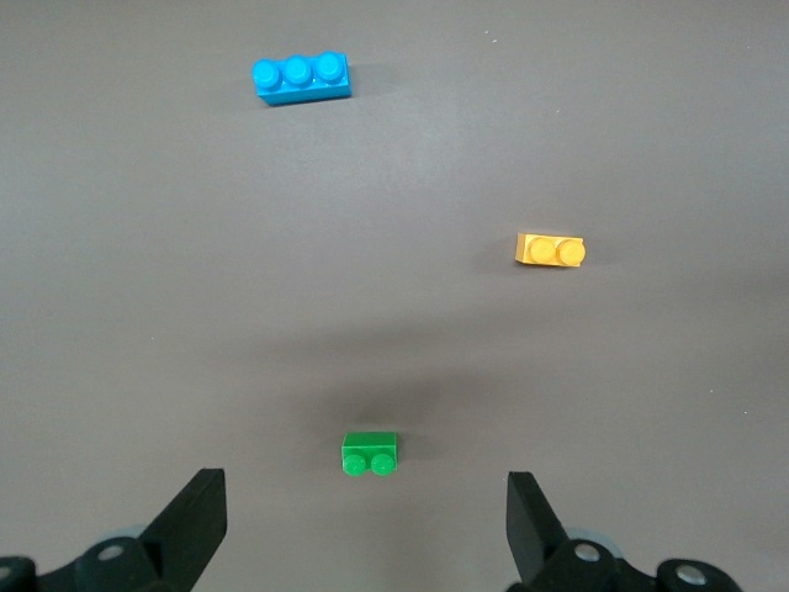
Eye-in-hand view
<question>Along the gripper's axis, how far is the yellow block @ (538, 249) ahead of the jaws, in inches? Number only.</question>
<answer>13.6</answer>
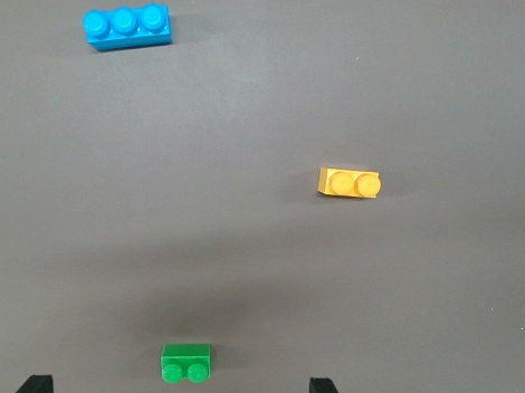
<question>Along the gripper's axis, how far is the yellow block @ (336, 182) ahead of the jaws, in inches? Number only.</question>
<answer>13.8</answer>
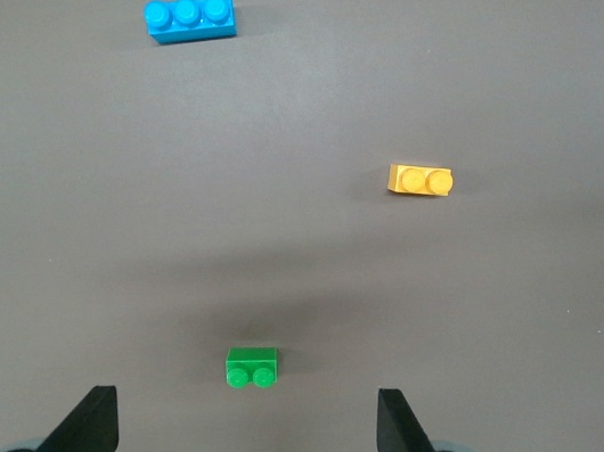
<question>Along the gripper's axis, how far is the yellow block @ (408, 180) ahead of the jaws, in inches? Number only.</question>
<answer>13.5</answer>
